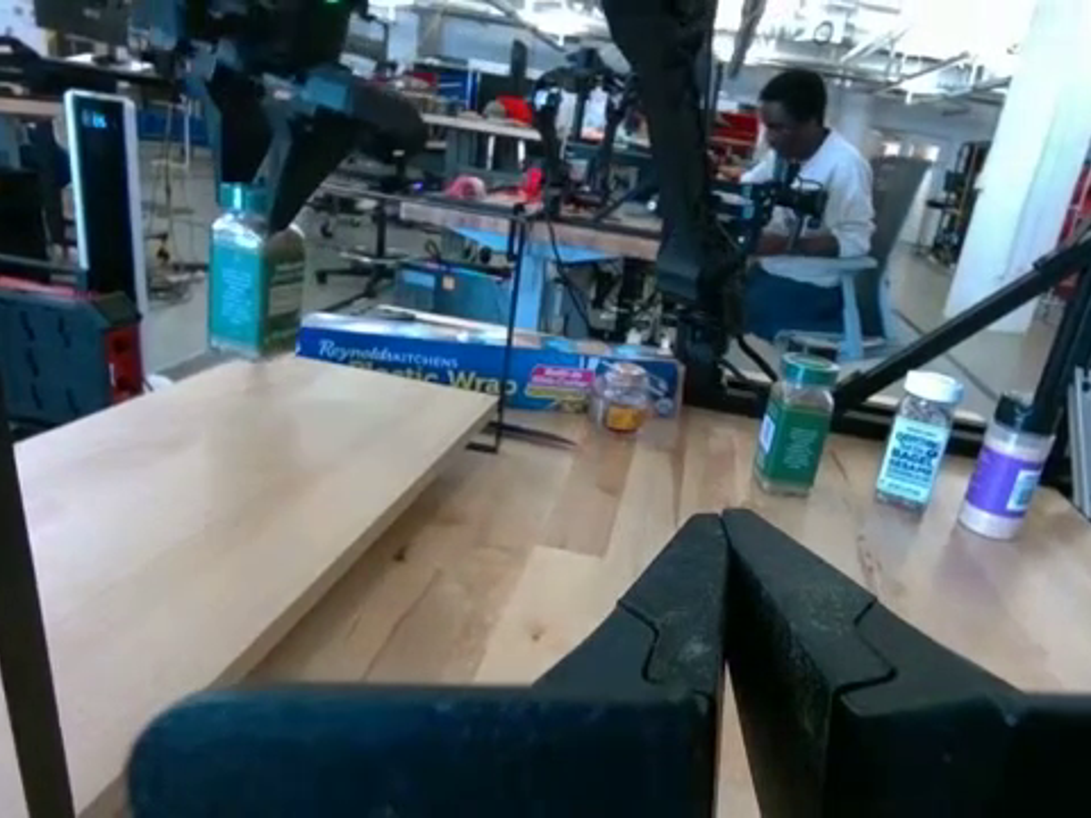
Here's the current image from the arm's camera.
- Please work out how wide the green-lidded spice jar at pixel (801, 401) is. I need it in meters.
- around 0.049 meters
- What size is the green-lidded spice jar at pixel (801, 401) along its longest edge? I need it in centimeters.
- around 11.1 centimeters
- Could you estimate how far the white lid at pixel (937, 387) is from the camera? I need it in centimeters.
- around 58.0 centimeters
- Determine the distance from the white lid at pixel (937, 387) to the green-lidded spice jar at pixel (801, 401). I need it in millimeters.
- around 112 millimeters
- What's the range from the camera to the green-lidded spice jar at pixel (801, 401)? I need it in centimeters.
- around 56.9 centimeters
